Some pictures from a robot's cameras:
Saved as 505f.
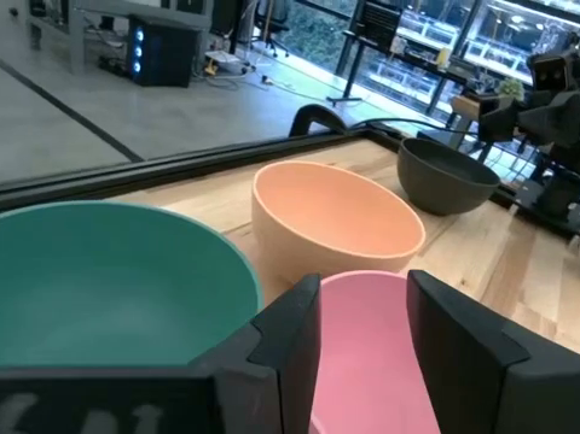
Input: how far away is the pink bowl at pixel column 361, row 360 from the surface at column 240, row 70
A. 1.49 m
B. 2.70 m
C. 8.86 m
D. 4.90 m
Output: D. 4.90 m
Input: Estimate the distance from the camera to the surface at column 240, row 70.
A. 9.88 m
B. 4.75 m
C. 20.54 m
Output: B. 4.75 m
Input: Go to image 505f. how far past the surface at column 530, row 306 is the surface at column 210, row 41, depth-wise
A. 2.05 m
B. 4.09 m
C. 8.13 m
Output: B. 4.09 m
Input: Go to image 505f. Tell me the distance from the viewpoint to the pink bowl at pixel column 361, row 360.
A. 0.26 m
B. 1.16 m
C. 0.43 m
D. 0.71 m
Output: A. 0.26 m
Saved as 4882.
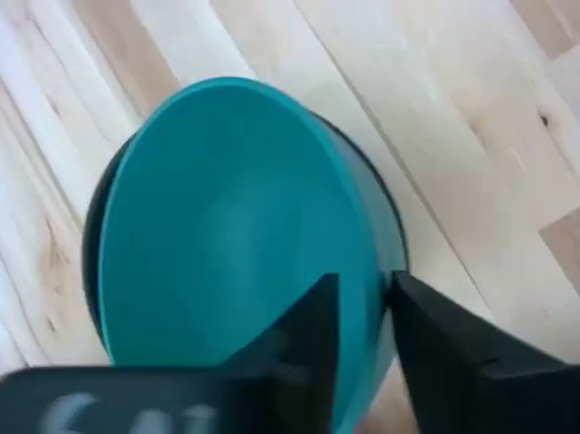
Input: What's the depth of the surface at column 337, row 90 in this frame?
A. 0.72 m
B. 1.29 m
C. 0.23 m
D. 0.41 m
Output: C. 0.23 m
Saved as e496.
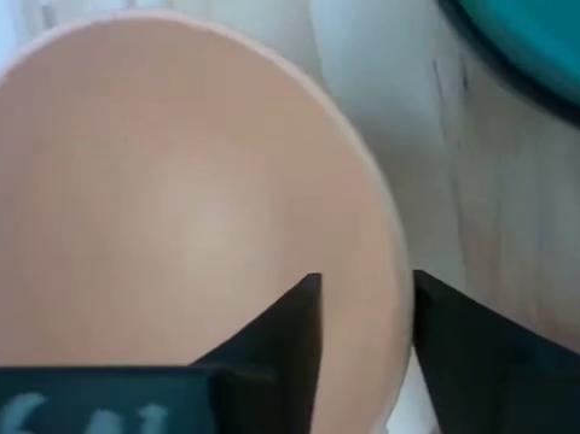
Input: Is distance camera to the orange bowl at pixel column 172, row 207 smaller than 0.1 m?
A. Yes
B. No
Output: B. No
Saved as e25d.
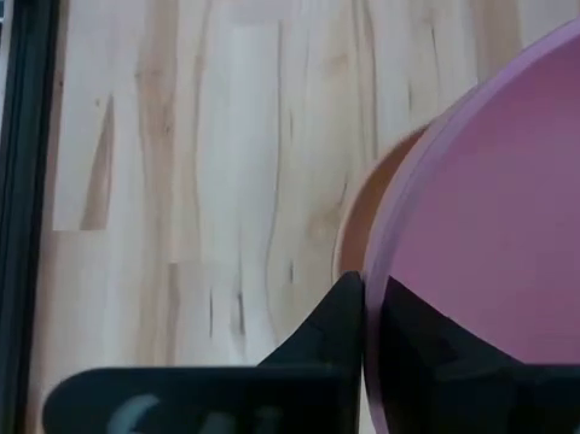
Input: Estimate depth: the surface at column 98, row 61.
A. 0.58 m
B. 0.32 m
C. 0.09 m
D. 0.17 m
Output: B. 0.32 m
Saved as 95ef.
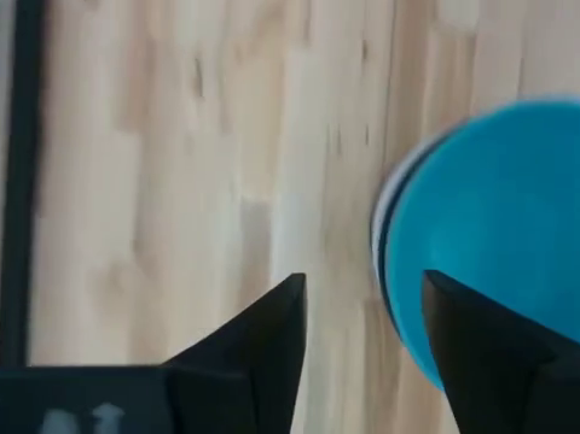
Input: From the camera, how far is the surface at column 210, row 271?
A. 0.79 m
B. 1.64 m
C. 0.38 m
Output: C. 0.38 m
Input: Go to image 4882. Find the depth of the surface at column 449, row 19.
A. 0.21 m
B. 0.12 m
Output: A. 0.21 m
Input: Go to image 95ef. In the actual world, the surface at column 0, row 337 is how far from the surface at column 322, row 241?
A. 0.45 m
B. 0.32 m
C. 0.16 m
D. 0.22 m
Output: B. 0.32 m
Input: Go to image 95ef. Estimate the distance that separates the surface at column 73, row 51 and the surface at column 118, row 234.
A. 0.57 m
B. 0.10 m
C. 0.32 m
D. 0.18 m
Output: D. 0.18 m
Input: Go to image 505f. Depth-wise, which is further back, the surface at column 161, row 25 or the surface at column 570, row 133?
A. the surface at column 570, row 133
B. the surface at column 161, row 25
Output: B. the surface at column 161, row 25
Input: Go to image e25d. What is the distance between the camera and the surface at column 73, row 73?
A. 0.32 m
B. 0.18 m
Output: A. 0.32 m
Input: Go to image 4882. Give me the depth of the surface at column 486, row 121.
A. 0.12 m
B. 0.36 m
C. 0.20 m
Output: C. 0.20 m
